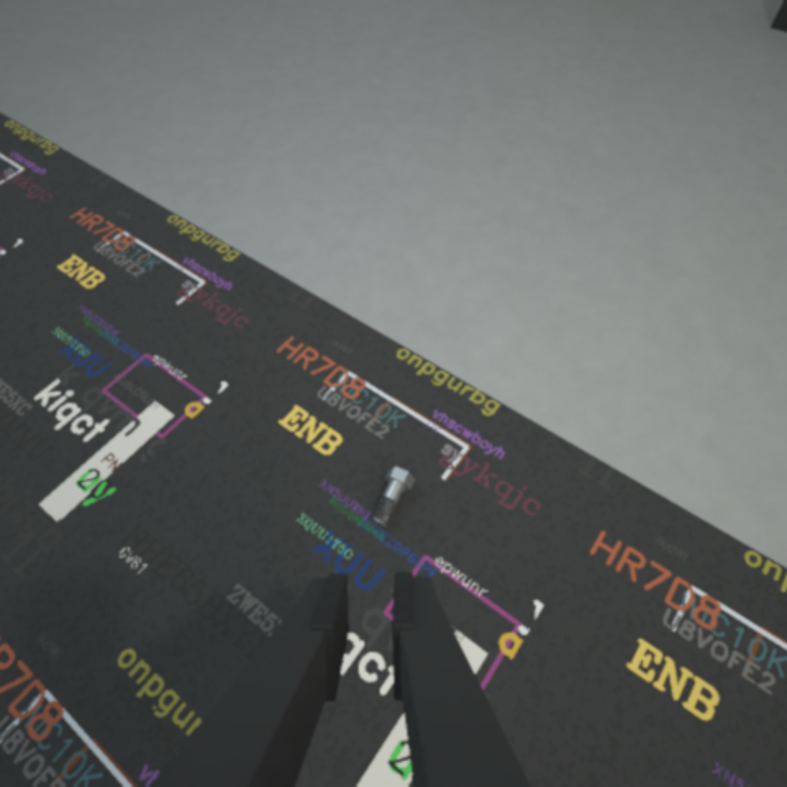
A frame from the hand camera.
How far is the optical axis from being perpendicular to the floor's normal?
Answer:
58°
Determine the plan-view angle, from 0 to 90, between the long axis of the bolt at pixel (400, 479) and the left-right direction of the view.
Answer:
65°
